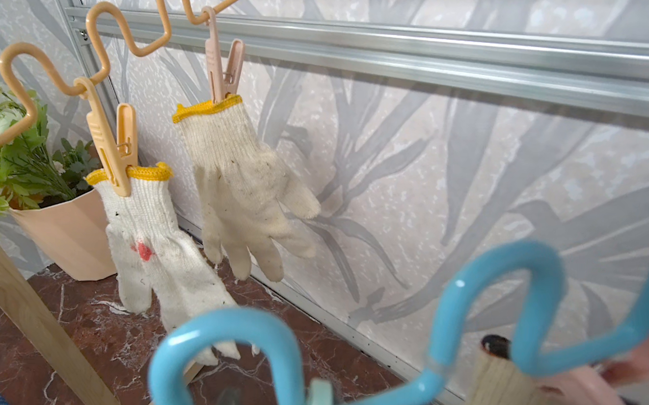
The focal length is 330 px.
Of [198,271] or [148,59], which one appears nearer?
[198,271]

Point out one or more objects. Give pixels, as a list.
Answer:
- blue hanger (448, 315)

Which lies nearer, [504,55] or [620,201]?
[504,55]

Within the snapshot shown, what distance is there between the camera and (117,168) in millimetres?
222

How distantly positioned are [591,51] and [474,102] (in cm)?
7.7

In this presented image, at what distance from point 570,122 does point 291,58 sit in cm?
23.6

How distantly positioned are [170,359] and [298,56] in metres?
0.315

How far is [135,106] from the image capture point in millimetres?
625

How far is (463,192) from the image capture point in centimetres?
33.7

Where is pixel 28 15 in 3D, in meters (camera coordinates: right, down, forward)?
(-0.517, -0.305, 0.515)

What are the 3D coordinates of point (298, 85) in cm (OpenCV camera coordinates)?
(-3.3, -12.5, 38.3)

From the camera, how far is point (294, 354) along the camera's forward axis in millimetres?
74

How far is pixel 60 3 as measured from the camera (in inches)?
21.27

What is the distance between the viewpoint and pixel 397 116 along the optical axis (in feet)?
1.105

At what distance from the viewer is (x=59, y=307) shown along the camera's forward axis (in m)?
0.525

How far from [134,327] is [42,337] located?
0.910 ft

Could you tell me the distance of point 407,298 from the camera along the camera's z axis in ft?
1.464

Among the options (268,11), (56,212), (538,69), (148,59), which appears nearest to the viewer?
(538,69)
